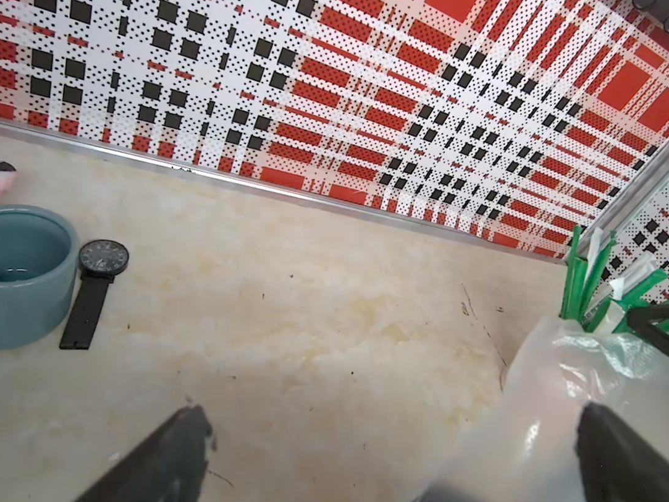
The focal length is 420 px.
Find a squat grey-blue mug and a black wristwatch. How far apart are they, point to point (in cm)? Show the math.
Squat grey-blue mug: pixel (7, 252), depth ≈ 32.4 cm
Black wristwatch: pixel (101, 255), depth ≈ 39.6 cm
Offset across the image ≈ 2.6 cm
Depth offset = 39.6 - 32.4 = 7.2 cm
Total distance = sqrt(offset across the image^2 + depth offset^2) = sqrt(2.6^2 + 7.2^2) = 7.7 cm
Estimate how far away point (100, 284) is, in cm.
38.0
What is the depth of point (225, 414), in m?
0.35
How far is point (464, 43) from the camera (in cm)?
59.7
